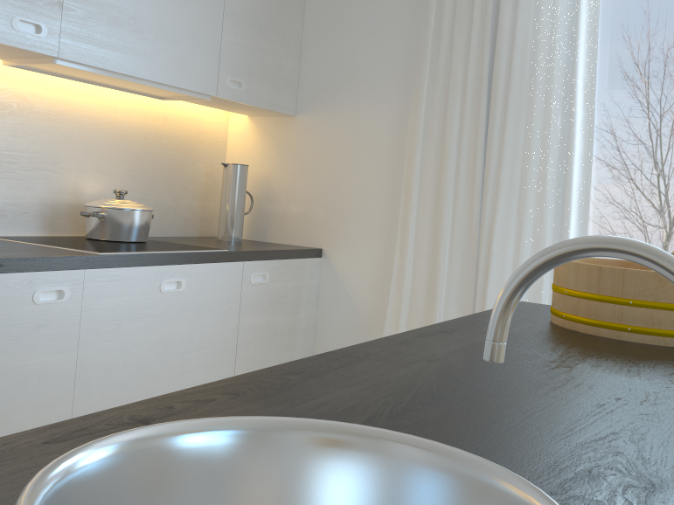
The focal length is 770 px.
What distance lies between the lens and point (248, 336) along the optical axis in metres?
3.09

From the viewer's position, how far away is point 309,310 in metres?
3.48

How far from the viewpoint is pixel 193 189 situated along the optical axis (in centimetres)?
359

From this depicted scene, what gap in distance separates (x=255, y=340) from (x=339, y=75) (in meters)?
1.24

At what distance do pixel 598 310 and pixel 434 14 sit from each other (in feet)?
6.41

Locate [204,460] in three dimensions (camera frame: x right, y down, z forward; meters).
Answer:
(-0.12, 0.19, 0.75)

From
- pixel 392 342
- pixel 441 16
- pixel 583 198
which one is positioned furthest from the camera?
pixel 441 16

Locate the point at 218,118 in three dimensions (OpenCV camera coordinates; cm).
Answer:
(-57, -65, 370)

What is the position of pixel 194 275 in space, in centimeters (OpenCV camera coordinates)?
(-51, 8, 275)

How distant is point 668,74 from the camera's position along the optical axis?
2.88 meters

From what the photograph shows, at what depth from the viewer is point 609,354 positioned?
4.42ft

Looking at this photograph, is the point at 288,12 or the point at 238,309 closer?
the point at 238,309

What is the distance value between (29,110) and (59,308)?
903 mm

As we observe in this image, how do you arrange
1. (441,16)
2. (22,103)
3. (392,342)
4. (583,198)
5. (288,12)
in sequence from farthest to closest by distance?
(288,12)
(441,16)
(583,198)
(22,103)
(392,342)

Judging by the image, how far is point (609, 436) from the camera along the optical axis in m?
0.84

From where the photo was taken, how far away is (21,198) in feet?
9.07

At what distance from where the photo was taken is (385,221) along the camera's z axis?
3.36 metres

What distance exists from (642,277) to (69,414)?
165 centimetres

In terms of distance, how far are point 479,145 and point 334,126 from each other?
0.73 m

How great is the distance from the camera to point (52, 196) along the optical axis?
114 inches

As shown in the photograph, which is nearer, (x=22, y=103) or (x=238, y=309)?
(x=22, y=103)

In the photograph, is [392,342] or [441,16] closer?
[392,342]

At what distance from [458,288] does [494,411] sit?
7.36ft
